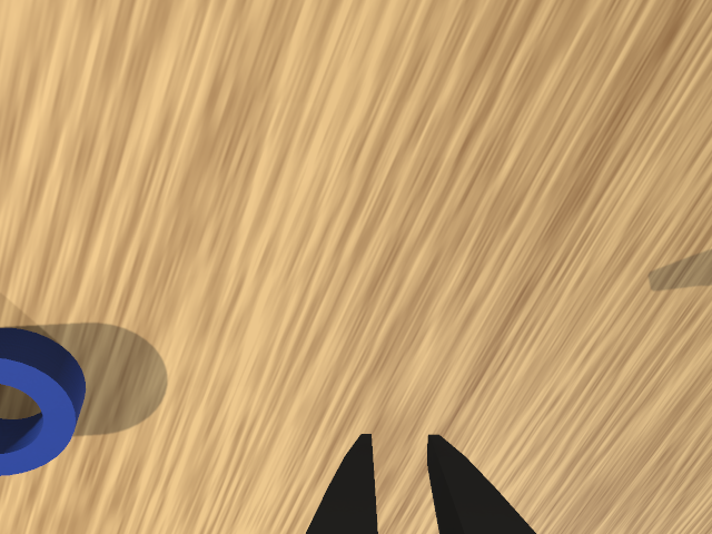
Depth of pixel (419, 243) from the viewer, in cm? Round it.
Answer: 23 centimeters
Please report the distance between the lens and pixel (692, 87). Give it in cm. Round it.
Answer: 22 centimeters
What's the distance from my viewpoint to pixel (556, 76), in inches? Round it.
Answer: 8 inches
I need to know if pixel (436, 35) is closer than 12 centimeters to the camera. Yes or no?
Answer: No
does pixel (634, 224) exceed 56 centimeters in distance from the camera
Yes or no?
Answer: No
